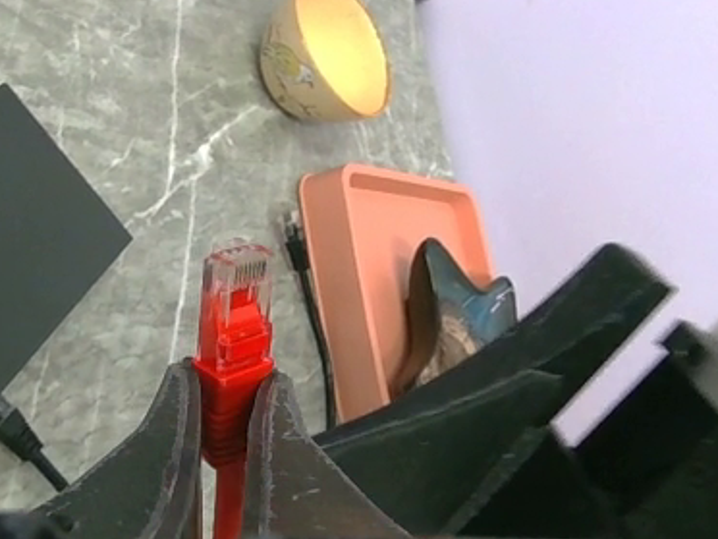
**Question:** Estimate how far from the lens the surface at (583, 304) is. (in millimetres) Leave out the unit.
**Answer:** 197

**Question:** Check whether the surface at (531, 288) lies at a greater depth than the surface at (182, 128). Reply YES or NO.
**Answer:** YES.

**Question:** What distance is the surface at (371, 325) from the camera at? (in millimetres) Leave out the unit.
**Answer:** 528

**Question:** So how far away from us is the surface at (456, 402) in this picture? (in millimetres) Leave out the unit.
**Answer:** 189

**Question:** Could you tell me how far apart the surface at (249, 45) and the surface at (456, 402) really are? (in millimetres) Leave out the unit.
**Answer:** 443

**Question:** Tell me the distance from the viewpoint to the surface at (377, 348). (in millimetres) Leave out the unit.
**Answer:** 526

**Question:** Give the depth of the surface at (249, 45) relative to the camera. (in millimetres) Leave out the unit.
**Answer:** 569

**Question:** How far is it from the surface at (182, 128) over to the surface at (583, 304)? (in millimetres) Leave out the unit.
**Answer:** 346

